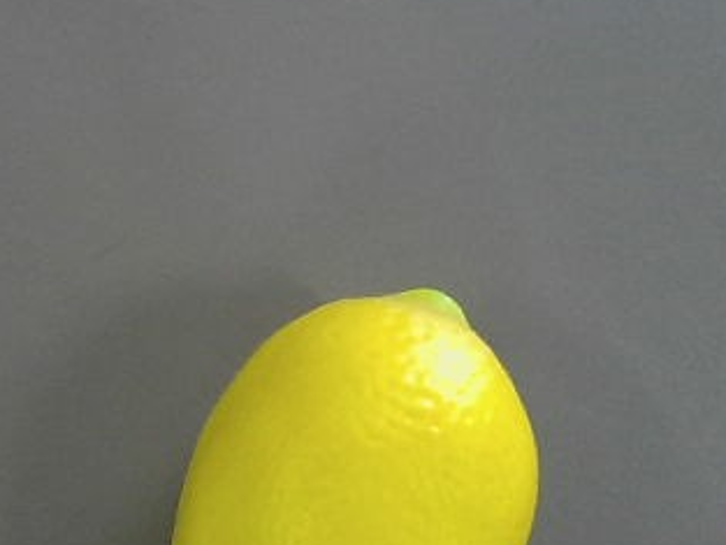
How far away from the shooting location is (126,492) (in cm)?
23.8

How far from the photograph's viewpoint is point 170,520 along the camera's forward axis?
0.241 meters

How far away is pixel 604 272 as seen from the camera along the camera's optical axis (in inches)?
10.81

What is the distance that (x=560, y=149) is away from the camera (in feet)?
0.901

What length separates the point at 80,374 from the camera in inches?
9.36

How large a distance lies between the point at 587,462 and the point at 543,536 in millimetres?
21

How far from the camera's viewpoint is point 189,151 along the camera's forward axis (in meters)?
0.249

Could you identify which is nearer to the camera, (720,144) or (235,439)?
(235,439)

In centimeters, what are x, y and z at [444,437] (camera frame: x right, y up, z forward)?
(1.4, -2.9, 19.3)

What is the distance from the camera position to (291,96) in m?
0.257

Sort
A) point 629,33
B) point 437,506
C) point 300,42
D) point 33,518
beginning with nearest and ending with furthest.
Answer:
point 437,506 → point 33,518 → point 300,42 → point 629,33

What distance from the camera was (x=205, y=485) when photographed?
20.3 centimetres

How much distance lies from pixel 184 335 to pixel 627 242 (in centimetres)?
11.4

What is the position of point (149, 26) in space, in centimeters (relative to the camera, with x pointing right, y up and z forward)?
(-5.0, 5.8, 24.9)

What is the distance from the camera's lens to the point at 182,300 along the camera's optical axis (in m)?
0.245

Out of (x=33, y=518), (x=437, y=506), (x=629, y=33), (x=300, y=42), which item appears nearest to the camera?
(x=437, y=506)

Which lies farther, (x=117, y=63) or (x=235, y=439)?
(x=117, y=63)

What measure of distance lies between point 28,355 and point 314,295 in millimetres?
66

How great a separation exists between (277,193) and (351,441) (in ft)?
0.267

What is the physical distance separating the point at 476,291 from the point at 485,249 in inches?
0.42

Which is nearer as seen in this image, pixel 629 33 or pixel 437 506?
pixel 437 506

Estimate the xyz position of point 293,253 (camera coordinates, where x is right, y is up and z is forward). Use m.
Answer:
(-0.016, 0.004, 0.253)

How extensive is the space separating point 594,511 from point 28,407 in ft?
0.445
